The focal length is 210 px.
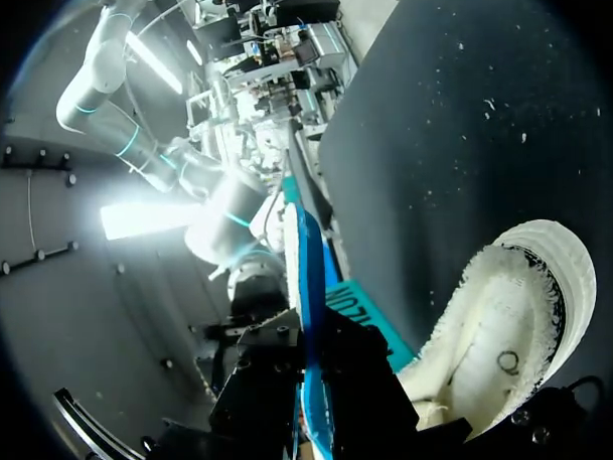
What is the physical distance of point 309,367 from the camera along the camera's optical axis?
0.089 meters

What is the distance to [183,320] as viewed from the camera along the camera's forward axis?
9.035ft

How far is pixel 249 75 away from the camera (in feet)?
5.111

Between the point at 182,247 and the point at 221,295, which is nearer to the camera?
the point at 182,247

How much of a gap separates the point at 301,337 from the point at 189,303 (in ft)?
12.401

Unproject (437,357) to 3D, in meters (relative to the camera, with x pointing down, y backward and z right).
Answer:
(0.078, -0.094, 0.079)

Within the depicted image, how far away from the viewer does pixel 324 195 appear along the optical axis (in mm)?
1203

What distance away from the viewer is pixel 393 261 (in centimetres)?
28.1

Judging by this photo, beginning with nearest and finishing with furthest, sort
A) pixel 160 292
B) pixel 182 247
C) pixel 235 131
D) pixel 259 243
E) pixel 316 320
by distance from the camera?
pixel 316 320, pixel 259 243, pixel 235 131, pixel 160 292, pixel 182 247

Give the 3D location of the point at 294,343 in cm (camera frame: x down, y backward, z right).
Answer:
(4.6, -7.7, -0.5)

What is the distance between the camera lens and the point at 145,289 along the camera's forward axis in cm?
217.8

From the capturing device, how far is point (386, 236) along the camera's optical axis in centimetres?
28.4

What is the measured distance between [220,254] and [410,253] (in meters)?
0.294

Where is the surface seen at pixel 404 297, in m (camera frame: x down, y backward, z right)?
(0.097, -0.272, 0.140)

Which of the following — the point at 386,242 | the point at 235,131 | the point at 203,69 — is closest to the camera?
the point at 386,242

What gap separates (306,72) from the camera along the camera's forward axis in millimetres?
1760

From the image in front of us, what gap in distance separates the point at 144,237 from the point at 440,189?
330.2cm

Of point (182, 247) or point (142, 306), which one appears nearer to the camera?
point (142, 306)

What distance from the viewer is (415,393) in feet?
0.342

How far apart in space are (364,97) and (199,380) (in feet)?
12.598

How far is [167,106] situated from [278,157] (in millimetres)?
2809

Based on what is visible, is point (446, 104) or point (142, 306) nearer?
point (446, 104)

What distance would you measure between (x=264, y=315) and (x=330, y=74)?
7.218ft
